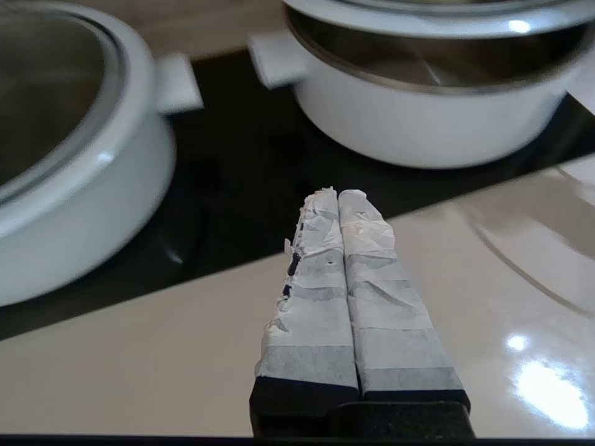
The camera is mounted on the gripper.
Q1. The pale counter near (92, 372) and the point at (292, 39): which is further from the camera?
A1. point at (292, 39)

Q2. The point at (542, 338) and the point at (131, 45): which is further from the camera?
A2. point at (131, 45)

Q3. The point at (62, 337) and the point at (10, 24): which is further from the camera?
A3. point at (10, 24)

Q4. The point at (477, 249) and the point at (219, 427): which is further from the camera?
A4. point at (477, 249)

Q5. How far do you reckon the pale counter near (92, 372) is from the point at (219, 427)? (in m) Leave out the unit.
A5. 0.120

